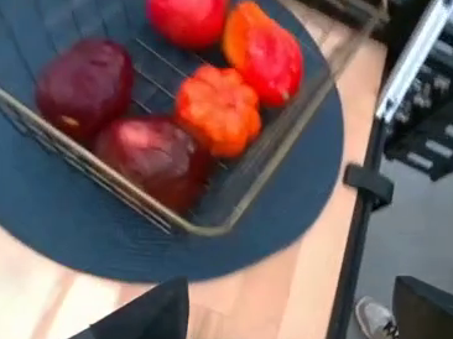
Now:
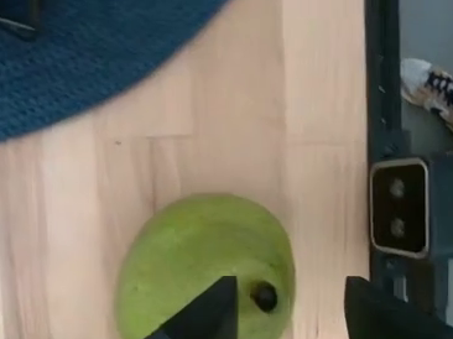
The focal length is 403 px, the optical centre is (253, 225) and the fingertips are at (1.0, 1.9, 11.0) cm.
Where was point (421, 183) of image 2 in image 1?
out of view
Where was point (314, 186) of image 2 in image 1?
out of view
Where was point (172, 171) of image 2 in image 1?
[212, 330]
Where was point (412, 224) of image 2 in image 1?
out of view
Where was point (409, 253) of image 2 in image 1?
out of view
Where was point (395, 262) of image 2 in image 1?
out of view
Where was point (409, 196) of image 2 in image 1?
out of view
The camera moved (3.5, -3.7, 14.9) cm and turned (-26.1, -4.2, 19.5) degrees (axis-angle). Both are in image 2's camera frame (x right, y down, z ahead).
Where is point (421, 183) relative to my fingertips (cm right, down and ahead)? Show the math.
In image 1: out of view, so can't triangulate
Depth ~ 16.4 cm
Right of the camera = (x - centre x) * depth / focal length = (421 - 253) * 16.4 / 403 = 6.8 cm
Down from the camera = (y - centre y) * depth / focal length = (183 - 225) * 16.4 / 403 = -1.7 cm
From the fingertips = (right, down, depth) - fingertips = (6.8, -1.7, 16.4) - (1.0, 1.9, 11.0) = (5.8, -3.6, 5.4) cm
Between the fingers? no
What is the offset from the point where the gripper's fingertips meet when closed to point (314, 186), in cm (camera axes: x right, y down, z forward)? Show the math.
In image 1: out of view, so can't triangulate
Depth ~ 20.2 cm
Right of the camera = (x - centre x) * depth / focal length = (314 - 253) * 20.2 / 403 = 3.1 cm
Down from the camera = (y - centre y) * depth / focal length = (186 - 225) * 20.2 / 403 = -2.0 cm
From the fingertips = (right, down, depth) - fingertips = (3.1, -2.0, 20.2) - (1.0, 1.9, 11.0) = (2.1, -3.9, 9.2) cm
Between the fingers? no
